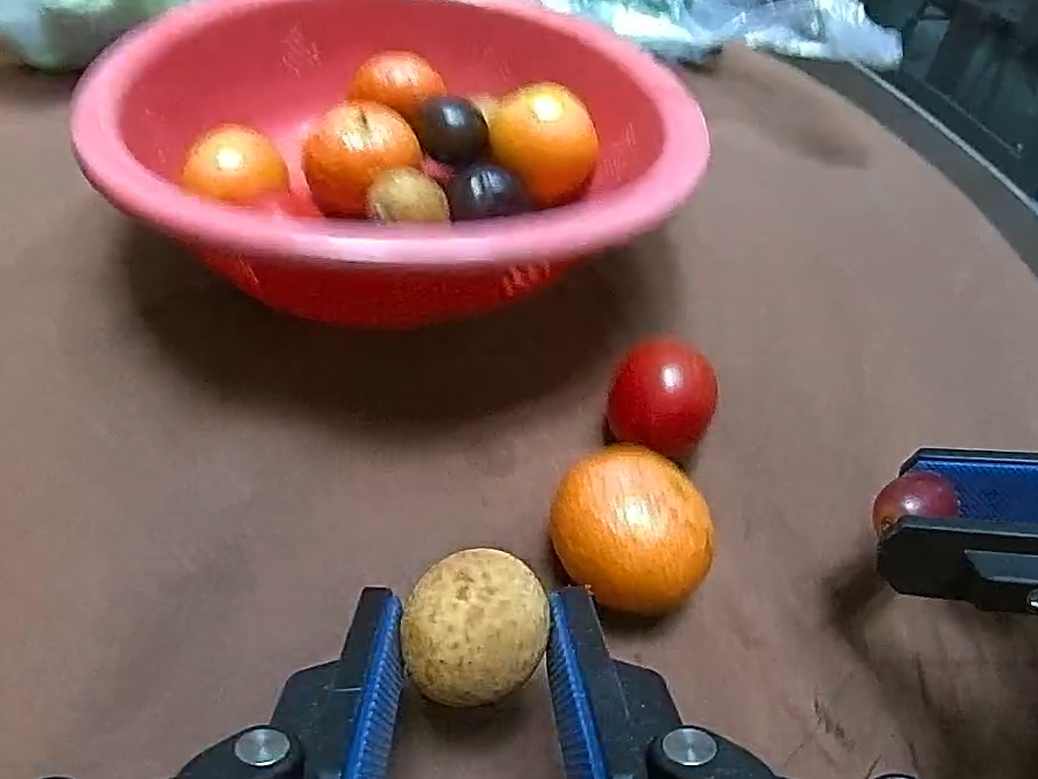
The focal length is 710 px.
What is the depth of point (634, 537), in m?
0.143
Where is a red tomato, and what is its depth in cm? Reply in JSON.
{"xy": [664, 392], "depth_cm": 16.9}
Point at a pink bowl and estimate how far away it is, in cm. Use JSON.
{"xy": [266, 59], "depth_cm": 24.4}
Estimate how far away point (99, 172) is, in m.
0.148
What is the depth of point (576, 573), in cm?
15.0
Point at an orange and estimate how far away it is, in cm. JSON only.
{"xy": [631, 527], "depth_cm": 14.3}
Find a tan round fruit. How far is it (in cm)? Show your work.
Position in the image: (478, 615)
Edge pixels: (402, 627), (547, 627)
Apparent size = 547 - 402 = 145 px
True size ≈ 2.4 cm
Depth = focal length * true size / apparent size = 710 * 2.4 / 145 = 11.8 cm
